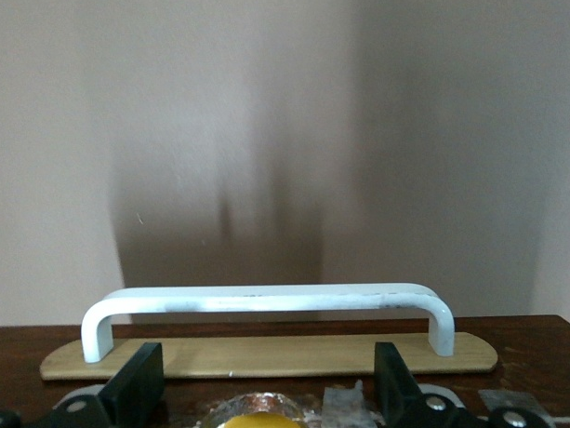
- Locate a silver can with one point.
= not visible
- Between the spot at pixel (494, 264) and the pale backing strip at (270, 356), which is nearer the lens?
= pale backing strip at (270, 356)
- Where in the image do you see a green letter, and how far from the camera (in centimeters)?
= no green letter in view
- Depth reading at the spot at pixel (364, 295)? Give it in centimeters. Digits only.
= 15.9
